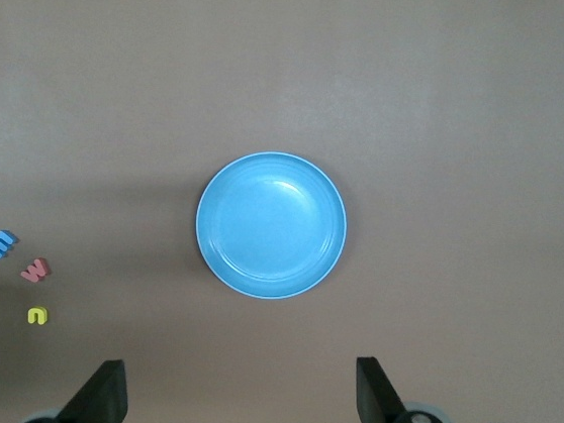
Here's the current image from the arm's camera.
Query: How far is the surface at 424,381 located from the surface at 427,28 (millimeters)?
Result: 492 mm
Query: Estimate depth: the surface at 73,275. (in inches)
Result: 21.4 in
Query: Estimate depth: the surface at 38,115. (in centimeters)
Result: 51.1 cm
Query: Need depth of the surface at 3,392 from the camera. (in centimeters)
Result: 56.8 cm
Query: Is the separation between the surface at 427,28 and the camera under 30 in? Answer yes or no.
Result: yes
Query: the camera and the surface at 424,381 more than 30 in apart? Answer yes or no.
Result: no
